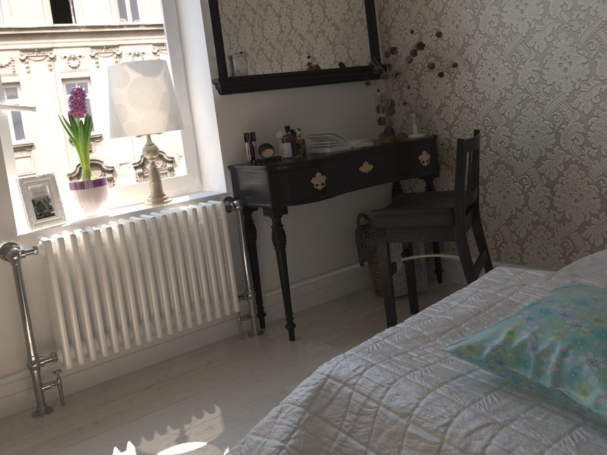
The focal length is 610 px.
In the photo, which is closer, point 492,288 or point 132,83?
point 492,288

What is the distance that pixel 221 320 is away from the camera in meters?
2.96

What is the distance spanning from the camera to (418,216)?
245 centimetres

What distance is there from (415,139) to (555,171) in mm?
680

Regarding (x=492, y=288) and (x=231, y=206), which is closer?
(x=492, y=288)

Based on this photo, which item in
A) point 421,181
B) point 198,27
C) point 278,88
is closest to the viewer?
point 198,27

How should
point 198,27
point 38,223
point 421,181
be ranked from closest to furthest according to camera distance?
point 38,223, point 198,27, point 421,181

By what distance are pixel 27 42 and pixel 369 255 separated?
6.31ft

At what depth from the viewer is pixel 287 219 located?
315 cm

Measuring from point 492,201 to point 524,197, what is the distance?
0.62ft

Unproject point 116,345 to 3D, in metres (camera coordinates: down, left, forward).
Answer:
(0.48, 0.76, 2.51)

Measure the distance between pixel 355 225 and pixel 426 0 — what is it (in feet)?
4.17

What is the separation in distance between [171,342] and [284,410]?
62.6 inches

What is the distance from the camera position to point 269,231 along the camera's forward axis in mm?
3091

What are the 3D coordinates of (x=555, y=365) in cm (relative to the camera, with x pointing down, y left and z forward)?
(22, -41, 102)

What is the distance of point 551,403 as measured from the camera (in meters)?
1.05

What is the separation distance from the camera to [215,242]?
275cm

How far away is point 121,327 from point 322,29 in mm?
1821

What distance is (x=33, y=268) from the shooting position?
2.44m

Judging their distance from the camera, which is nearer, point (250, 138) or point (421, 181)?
point (250, 138)

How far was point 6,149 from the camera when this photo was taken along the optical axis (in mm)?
2558

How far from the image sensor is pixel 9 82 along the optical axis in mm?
2544

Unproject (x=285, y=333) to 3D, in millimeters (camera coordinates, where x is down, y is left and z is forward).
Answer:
(502, 86, 2946)
